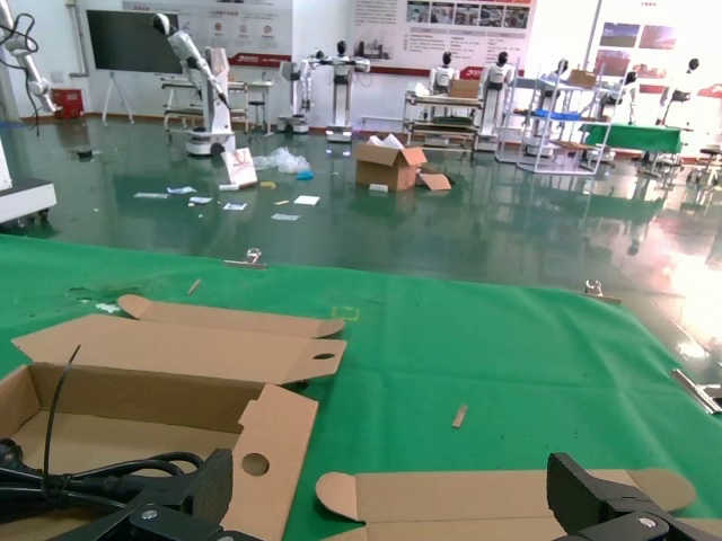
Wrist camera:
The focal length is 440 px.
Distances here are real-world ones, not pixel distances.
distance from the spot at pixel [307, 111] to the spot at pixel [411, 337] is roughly 5.9 metres
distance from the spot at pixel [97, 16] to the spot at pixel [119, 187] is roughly 3.2 metres
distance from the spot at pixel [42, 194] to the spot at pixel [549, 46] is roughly 5.4 metres
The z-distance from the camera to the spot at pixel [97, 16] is 5.3 metres.
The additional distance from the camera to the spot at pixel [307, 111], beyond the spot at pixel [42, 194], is 3.3 metres.
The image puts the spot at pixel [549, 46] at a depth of 5.3 metres.
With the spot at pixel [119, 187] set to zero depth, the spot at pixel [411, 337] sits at -3.0 metres.
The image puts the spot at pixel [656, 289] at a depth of 2.6 metres.
